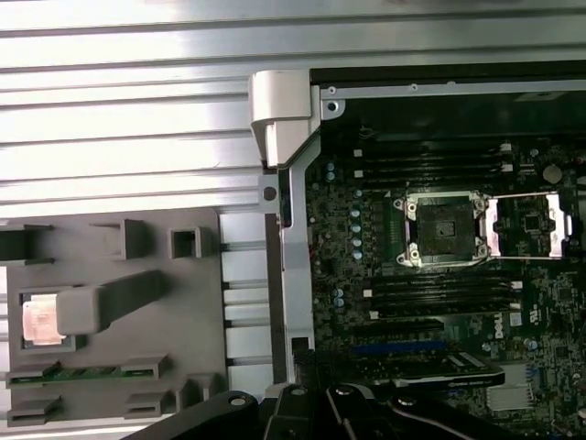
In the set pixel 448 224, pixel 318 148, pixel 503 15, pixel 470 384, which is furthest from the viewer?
pixel 503 15

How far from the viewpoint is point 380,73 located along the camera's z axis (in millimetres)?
216

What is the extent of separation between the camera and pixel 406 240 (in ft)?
1.189

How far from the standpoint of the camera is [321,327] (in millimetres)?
360

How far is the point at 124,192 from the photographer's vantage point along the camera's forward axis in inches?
14.99

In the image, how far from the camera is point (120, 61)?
1.263ft

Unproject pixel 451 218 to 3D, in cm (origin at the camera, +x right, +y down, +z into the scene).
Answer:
(16.1, -0.5, 36.4)

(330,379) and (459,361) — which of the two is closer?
(330,379)

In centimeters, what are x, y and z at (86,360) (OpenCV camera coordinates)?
(-20.9, 14.0, 36.7)

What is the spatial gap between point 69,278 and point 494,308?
0.427 m

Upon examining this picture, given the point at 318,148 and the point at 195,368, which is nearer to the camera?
the point at 318,148

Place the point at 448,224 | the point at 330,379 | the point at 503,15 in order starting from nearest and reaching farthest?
the point at 330,379 < the point at 448,224 < the point at 503,15

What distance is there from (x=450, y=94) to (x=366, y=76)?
0.052 metres

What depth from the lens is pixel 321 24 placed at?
0.391 metres

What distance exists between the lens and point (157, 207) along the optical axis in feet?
1.249

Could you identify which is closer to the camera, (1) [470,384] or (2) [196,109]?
(1) [470,384]

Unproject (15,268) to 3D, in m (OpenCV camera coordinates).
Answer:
(-0.284, 0.046, 0.370)

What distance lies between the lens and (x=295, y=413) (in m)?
0.097

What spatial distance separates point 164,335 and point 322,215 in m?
0.203

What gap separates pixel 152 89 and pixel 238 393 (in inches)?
14.26

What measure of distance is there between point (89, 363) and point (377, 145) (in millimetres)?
367

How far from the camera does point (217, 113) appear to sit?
38.5 cm

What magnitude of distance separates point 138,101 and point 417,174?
11.83 inches
